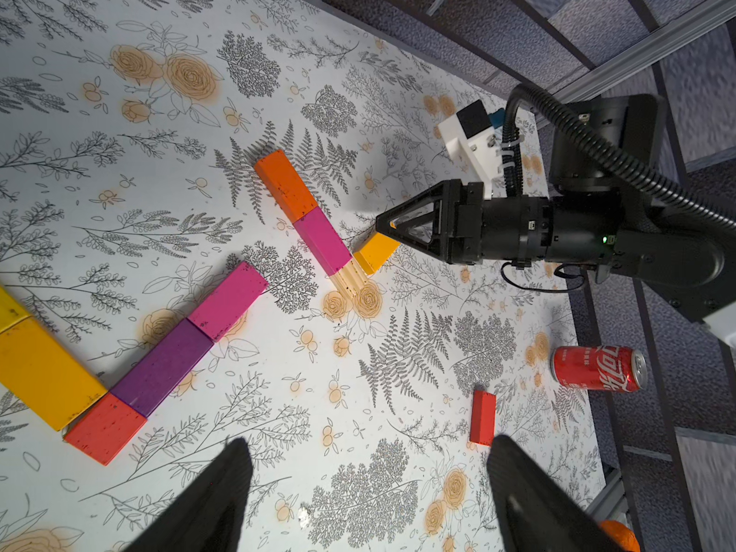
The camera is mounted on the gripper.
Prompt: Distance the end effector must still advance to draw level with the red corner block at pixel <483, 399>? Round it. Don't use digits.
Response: twenty-three centimetres

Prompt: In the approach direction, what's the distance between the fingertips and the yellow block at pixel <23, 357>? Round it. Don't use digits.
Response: eight centimetres

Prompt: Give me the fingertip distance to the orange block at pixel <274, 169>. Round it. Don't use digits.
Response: twenty-five centimetres

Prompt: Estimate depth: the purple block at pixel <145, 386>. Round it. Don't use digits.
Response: twenty-one centimetres

